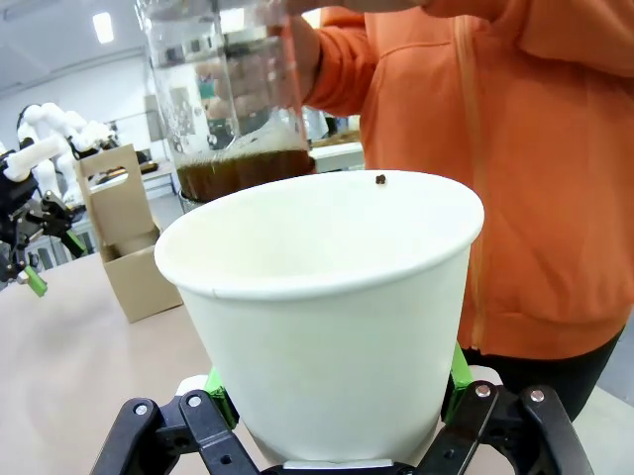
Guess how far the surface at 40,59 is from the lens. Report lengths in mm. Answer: 3299 mm
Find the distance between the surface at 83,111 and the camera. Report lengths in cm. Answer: 478.1 cm
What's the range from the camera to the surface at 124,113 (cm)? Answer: 514.1 cm
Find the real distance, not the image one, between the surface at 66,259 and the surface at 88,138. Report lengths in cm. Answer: 75.4 cm
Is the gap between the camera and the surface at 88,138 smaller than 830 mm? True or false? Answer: False
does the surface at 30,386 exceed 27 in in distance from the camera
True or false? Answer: False
